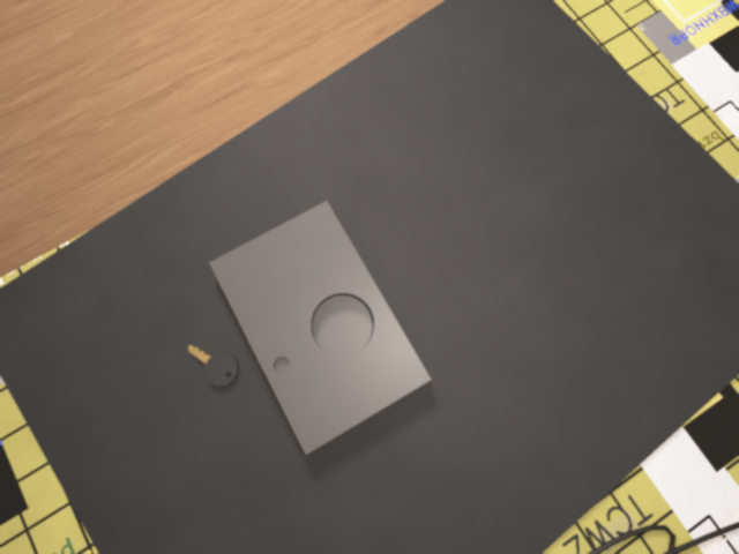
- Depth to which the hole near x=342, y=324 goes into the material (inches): 0.4
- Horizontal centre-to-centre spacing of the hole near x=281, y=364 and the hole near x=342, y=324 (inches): 2.2
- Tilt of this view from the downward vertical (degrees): 12
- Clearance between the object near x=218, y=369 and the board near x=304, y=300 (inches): 0.7
